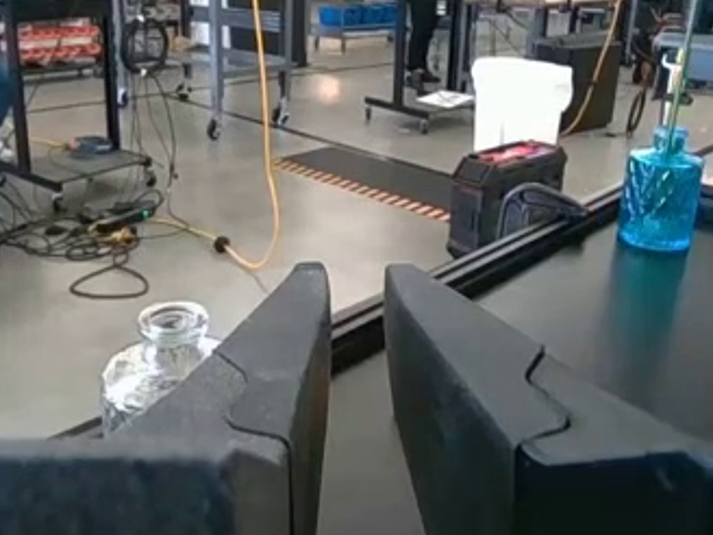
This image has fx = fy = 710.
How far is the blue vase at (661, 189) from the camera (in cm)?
63.9
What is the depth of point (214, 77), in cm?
424.4
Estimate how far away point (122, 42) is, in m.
3.36
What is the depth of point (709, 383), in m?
0.44
